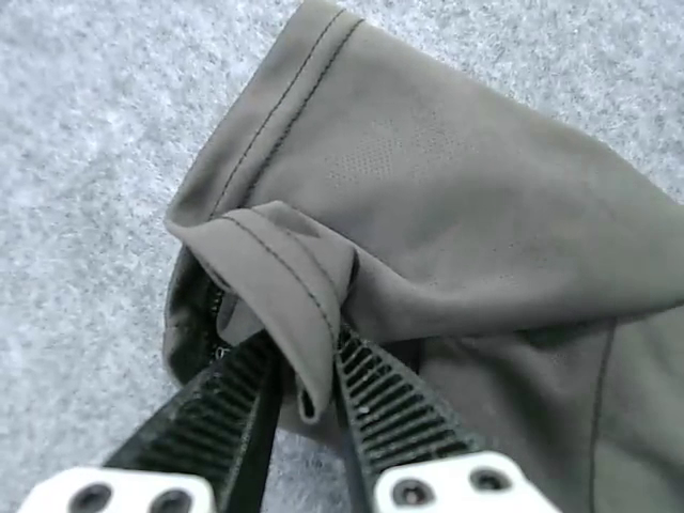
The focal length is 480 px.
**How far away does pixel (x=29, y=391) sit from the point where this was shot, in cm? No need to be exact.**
~14 centimeters

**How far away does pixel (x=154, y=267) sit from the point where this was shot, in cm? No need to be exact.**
~15 centimeters

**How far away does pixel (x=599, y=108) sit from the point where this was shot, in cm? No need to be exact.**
~17 centimeters

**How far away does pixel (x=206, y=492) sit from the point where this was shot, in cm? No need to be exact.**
~7 centimeters

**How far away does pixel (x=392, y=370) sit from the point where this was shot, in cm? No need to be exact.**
~11 centimeters

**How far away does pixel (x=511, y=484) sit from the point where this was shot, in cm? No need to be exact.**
~7 centimeters

